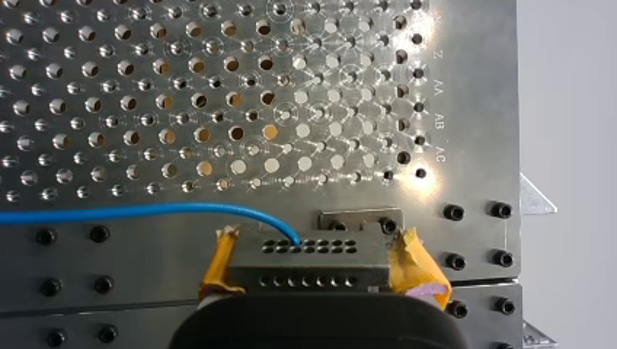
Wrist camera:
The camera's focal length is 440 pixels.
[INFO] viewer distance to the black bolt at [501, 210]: 27.0 cm
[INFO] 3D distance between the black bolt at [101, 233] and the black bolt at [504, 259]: 24.4 cm
